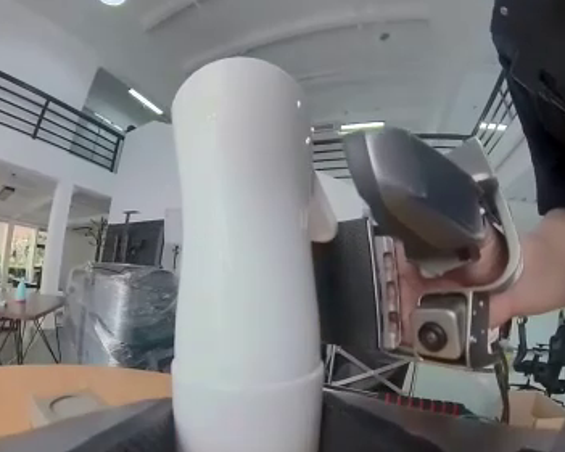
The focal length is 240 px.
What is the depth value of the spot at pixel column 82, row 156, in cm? 398.4 centimetres
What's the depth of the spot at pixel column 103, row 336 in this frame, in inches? 44.0 inches
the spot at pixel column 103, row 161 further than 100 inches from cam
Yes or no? yes
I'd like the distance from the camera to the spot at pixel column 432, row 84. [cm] 585.4 centimetres
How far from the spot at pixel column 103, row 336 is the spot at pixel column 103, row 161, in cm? 503.8 centimetres
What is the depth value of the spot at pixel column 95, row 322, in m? 1.151 metres
